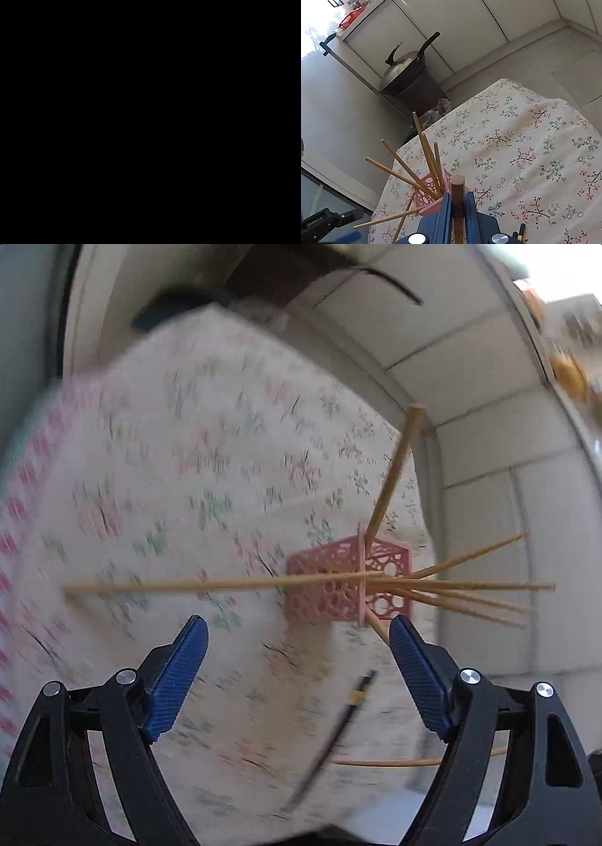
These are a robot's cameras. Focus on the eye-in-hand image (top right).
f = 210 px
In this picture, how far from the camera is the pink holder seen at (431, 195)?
approximately 34.3 centimeters

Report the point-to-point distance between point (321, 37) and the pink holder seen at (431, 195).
approximately 113.3 centimeters

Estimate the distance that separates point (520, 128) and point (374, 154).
approximately 72.6 centimeters

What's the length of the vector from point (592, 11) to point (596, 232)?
approximately 93.7 centimeters

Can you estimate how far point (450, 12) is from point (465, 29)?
approximately 13.9 centimeters

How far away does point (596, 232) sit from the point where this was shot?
approximately 20.8 centimeters

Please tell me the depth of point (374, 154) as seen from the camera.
approximately 92.8 centimeters

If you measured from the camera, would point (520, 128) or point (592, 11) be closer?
point (520, 128)

